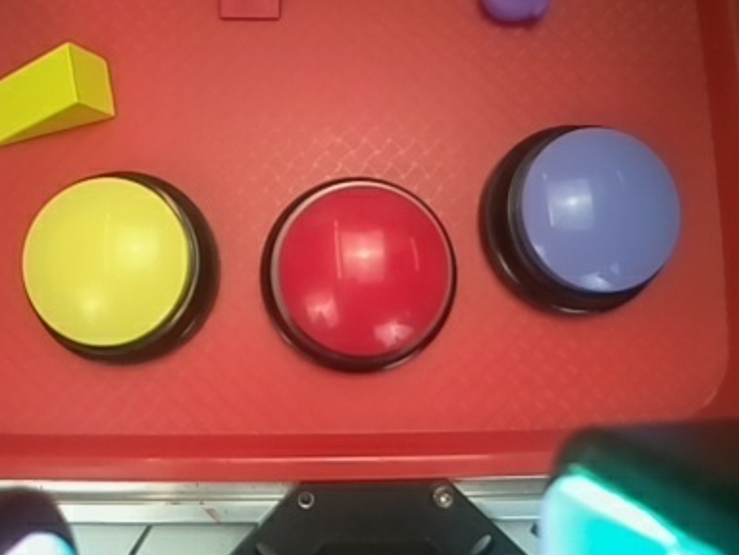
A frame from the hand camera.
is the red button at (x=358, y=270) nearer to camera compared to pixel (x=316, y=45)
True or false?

true

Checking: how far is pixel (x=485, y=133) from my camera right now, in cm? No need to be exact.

31

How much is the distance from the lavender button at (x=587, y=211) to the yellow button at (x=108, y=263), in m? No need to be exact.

0.20

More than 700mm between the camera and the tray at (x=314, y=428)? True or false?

false

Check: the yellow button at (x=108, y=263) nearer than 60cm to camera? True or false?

true

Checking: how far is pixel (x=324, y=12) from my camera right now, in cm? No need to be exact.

31

